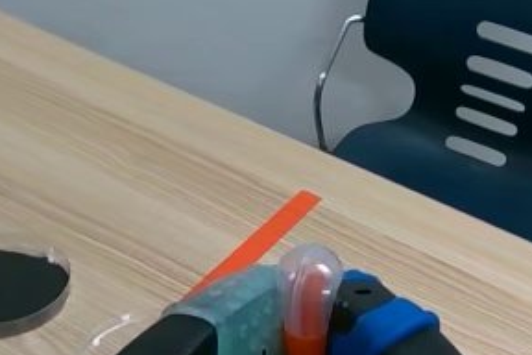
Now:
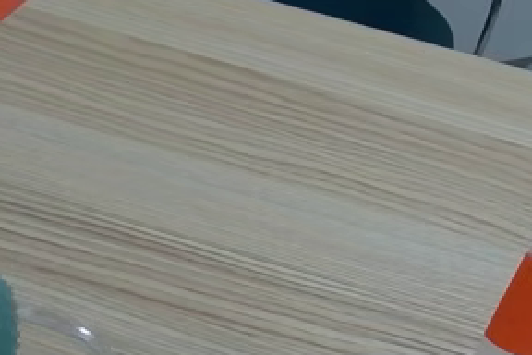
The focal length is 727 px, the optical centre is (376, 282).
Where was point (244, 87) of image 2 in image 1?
[460, 284]
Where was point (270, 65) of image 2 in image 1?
[477, 269]
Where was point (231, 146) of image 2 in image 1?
[451, 326]
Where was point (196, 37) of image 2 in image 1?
[429, 242]
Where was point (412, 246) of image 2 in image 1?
out of view
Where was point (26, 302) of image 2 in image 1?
out of view
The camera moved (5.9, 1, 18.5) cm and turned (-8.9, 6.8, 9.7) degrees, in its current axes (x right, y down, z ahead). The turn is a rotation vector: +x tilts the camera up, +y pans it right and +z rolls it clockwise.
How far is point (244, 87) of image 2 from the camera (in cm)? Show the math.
Same point in image 1: (460, 284)
Lens distortion: small
Corrected for the turn = (460, 284) rotated by (8.9, -6.8, -9.7) degrees = (364, 164)
Shift in x = 364 − 244 = 120 px
Pixels from centre = 364 − 376 = -12 px
Depth = (focal length × move right − pixels from centre × move ahead) ÷ shift = (727 × 5.9 − (-12) × 18.5) ÷ 120 = (4289.3 − (-222)) ÷ 120 = 4511.3 ÷ 120 = 37.6 cm
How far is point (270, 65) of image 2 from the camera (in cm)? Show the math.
Same point in image 1: (477, 269)
Lens distortion: small
Corrected for the turn = (477, 269) rotated by (8.9, -6.8, -9.7) degrees = (378, 146)
Shift in x = 378 − 270 = 108 px
Pixels from centre = 378 − 376 = 2 px
Depth = (focal length × move right − pixels from centre × move ahead) ÷ shift = (727 × 5.9 − 2 × 18.5) ÷ 108 = (4289.3 − 37) ÷ 108 = 4252.3 ÷ 108 = 39.4 cm
